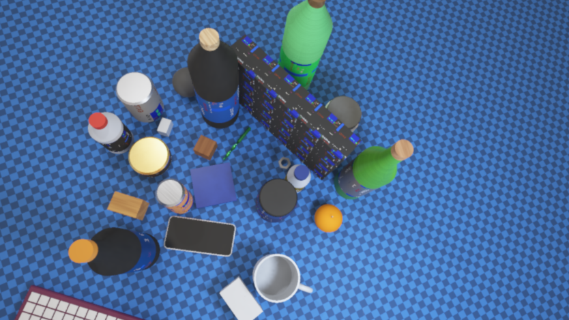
- est. distance the tile at (213, 185) to the can at (174, 196) (inches): 6
- estimated depth of the can at (174, 196) (inches): 27
- the bottle at (215, 79) depth (inches): 25
- Euclidean distance the ball at (183, 83) to the spot at (224, 191) (inches): 10
- the spot at (558, 69) depth estimate (inches): 40
- depth at the ball at (183, 83) (inches): 32
- the spot at (558, 69) distance from the spot at (136, 214) (inches): 45
- the tile at (213, 185) camera distance (inches): 32
